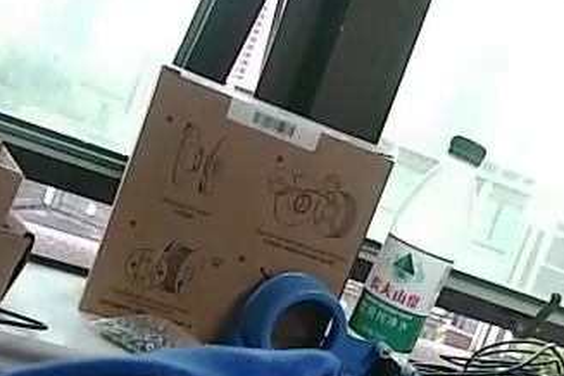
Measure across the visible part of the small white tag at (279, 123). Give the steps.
Real size ≈ 6.8 cm
Edge pixels: (229, 104), (318, 139)
Size in pixels = √((318 − 229)² + (139 − 104)²) = 96 px
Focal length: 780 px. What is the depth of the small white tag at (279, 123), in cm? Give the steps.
Distance from the camera = focal length × real size ÷ size in pixels = 780 × 6.8 ÷ 96 = 55.2 cm
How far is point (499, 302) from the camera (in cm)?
96.2
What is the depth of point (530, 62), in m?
0.970
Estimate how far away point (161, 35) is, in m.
0.864
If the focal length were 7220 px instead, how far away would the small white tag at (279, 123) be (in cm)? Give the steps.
Distance from the camera = focal length × real size ÷ size in pixels = 7220 × 6.8 ÷ 96 = 511.4 cm
